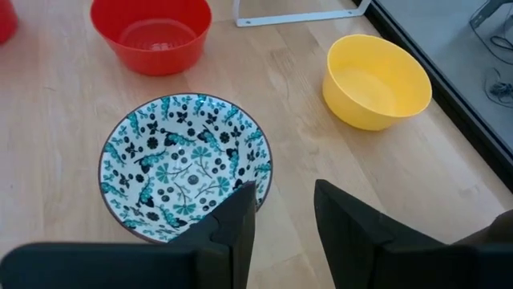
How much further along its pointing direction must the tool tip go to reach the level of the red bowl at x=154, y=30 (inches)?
9.9
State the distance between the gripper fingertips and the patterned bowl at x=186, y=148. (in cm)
14.7
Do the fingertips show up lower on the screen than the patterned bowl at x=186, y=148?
yes
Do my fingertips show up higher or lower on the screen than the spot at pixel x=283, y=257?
higher
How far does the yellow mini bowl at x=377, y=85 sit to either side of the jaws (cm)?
right 14.1
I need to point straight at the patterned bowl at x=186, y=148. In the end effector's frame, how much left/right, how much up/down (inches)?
left 2.9, then down 1.1
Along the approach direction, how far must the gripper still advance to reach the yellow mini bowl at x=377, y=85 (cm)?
24.2
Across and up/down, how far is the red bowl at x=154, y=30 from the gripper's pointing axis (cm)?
left 13.8, then up 7.7
